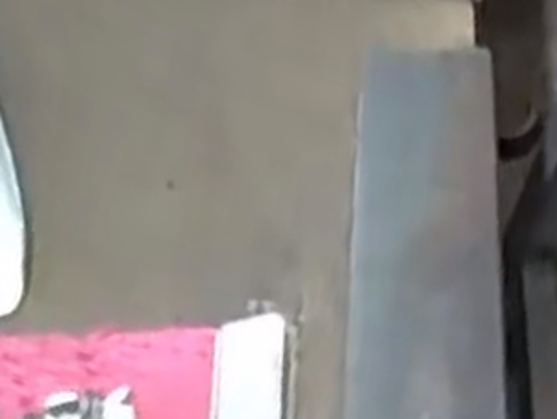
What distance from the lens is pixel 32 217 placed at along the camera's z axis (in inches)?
20.11

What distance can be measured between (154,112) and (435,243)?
5.09 inches

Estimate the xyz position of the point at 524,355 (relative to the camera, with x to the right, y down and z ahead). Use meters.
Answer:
(0.187, 0.110, 1.082)

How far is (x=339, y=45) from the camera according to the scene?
54.8 centimetres

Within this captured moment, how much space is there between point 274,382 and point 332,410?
0.02 m

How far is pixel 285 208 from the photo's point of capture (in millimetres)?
494

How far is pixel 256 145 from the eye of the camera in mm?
521

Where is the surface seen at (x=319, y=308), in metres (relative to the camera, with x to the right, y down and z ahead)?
(0.013, 0.032, 0.464)

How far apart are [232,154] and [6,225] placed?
0.274 ft

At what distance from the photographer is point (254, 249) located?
49.1 centimetres

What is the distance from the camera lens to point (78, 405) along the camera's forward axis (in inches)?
17.44

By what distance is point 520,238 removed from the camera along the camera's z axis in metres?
1.10

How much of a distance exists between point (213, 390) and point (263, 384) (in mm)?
15

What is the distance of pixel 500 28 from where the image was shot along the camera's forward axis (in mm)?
1432

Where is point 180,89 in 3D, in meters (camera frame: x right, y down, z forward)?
(-0.037, -0.046, 0.546)

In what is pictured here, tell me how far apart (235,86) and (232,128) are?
2.2 centimetres

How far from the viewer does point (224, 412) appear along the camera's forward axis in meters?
0.44

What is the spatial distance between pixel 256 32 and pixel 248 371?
16.7 cm
